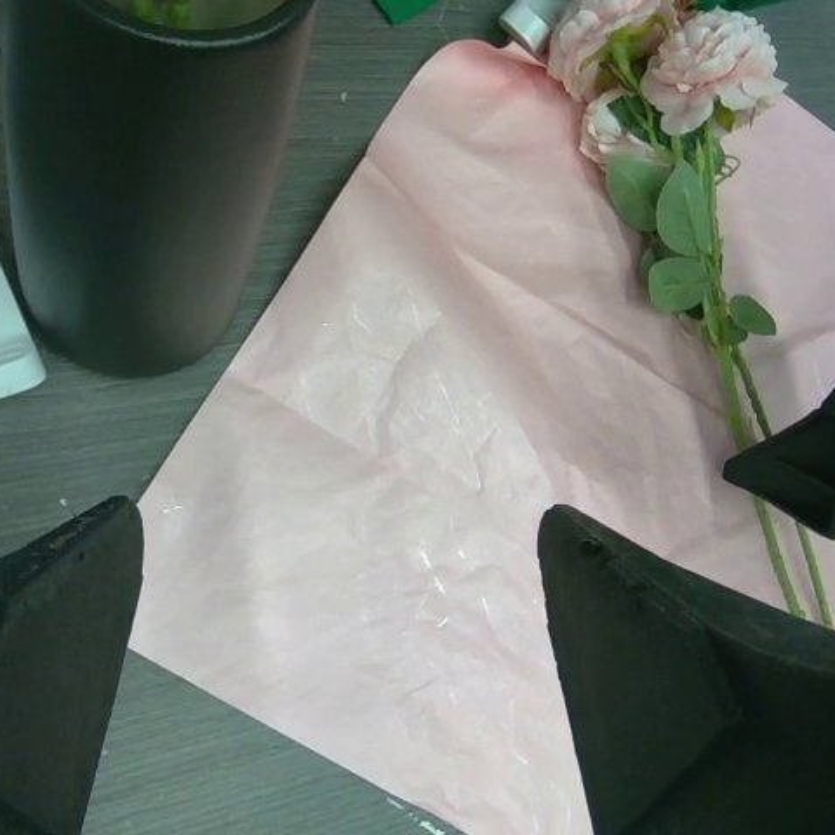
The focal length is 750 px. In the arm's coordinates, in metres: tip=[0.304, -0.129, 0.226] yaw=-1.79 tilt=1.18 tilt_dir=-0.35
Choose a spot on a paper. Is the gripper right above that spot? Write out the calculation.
Paper: at (465, 383)
Spot straight below the gripper: (203, 587)
Error right in the image ≈ 0.130 m
Error up in the image ≈ 0.107 m
Image right, in the arm's axes = (cos(yaw), sin(yaw)) = (cos(-1.79), sin(-1.79)) = (-0.217, -0.976)
Image up, in the arm's axes = (-sin(yaw), cos(yaw)) = (0.976, -0.217)
Move = error right · image right + error up · image up = 0.130 · (-0.217, -0.976) + 0.107 · (0.976, -0.217) = (0.076, -0.150) m
Target = tip + move = (0.304, -0.129) + (0.076, -0.150) = (0.380, -0.279) m
Distance to move = √(0.076² + (-0.150)²) = 0.168 m
Lined up (within 0.02 m)? 0.168 ≥ 0.02, so no
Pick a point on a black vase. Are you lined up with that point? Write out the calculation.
Black vase: at (146, 105)
Spot straight below the gripper: (203, 587)
Error right in the image ≈ -0.042 m
Error up in the image ≈ 0.098 m
Image right, in the arm's axes = (cos(yaw), sin(yaw)) = (cos(-1.79), sin(-1.79)) = (-0.217, -0.976)
Image up, in the arm's axes = (-sin(yaw), cos(yaw)) = (0.976, -0.217)
Move = error right · image right + error up · image up = -0.042 · (-0.217, -0.976) + 0.098 · (0.976, -0.217) = (0.105, 0.020) m
Target = tip + move = (0.304, -0.129) + (0.105, 0.020) = (0.409, -0.109) m
Distance to move = √(0.105² + 0.020²) = 0.107 m
Lined up (within 0.02 m)? 0.107 ≥ 0.02, so no
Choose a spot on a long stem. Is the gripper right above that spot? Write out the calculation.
Long stem: at (741, 360)
Spot straight below the gripper: (203, 587)
Error right in the image ≈ 0.315 m
Error up in the image ≈ 0.139 m
Image right, in the arm's axes = (cos(yaw), sin(yaw)) = (cos(-1.79), sin(-1.79)) = (-0.217, -0.976)
Image up, in the arm's axes = (-sin(yaw), cos(yaw)) = (0.976, -0.217)
Move = error right · image right + error up · image up = 0.315 · (-0.217, -0.976) + 0.139 · (0.976, -0.217) = (0.067, -0.338) m
Target = tip + move = (0.304, -0.129) + (0.067, -0.338) = (0.371, -0.467) m
Distance to move = √(0.067² + (-0.338)²) = 0.345 m
Lined up (within 0.02 m)? 0.345 ≥ 0.02, so no
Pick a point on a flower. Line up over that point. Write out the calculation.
Flower: at (715, 61)
Spot straight below the gripper: (203, 587)
Error right in the image ≈ 0.241 m
Error up in the image ≈ 0.269 m
Image right, in the arm's axes = (cos(yaw), sin(yaw)) = (cos(-1.79), sin(-1.79)) = (-0.217, -0.976)
Image up, in the arm's axes = (-sin(yaw), cos(yaw)) = (0.976, -0.217)
Move = error right · image right + error up · image up = 0.241 · (-0.217, -0.976) + 0.269 · (0.976, -0.217) = (0.210, -0.294) m
Target = tip + move = (0.304, -0.129) + (0.210, -0.294) = (0.514, -0.423) m
Distance to move = √(0.210² + (-0.294)²) = 0.361 m
Lined up to begin with (within 0.02 m)? 0.361 ≥ 0.02, so no
